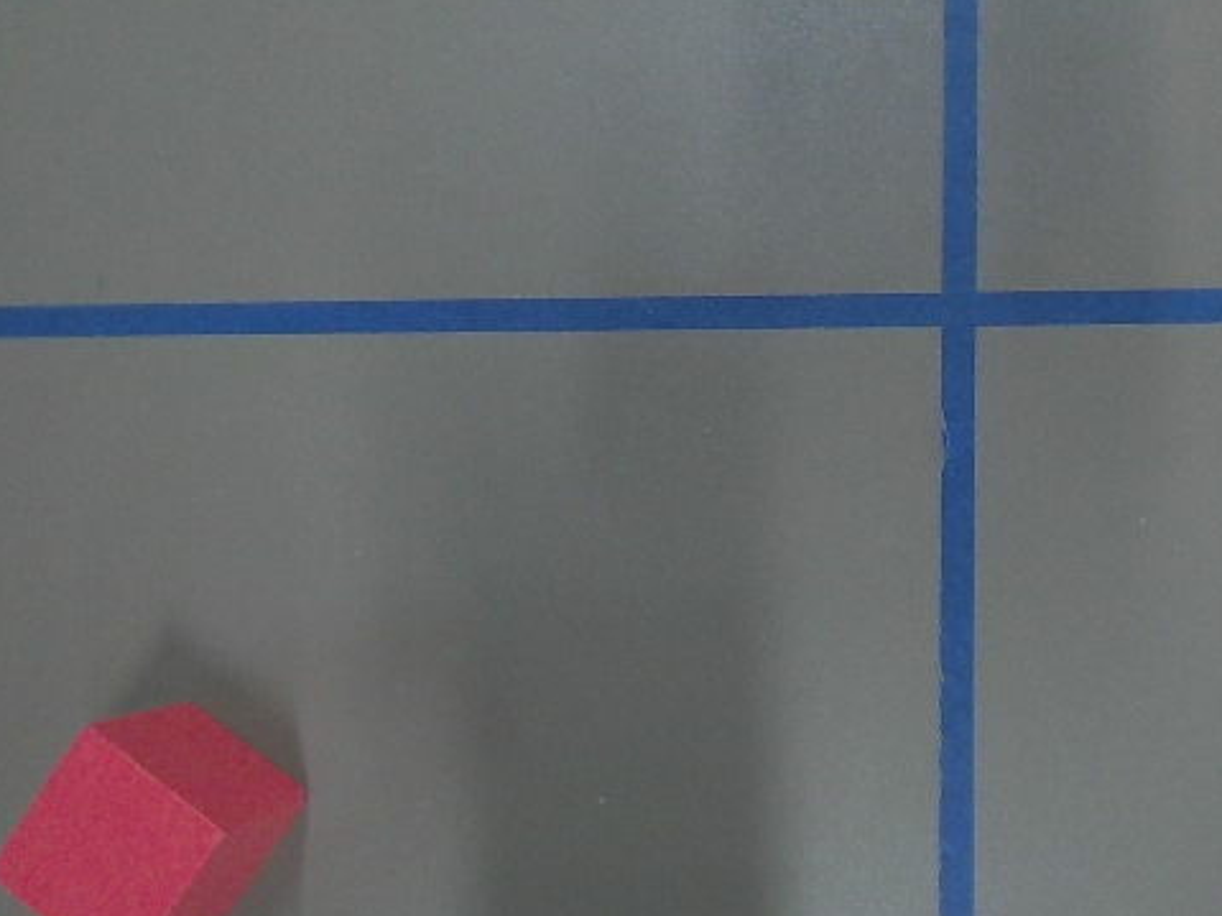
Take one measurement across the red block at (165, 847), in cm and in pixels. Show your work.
Physical span ~ 6.7 cm
Endpoints: (59, 766), (235, 901)
Span in pixels = sqrt((235 - 59)**2 + (901 - 766)**2) = 222 px
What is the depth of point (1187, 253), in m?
0.344
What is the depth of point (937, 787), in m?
0.350
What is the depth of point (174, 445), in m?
0.369
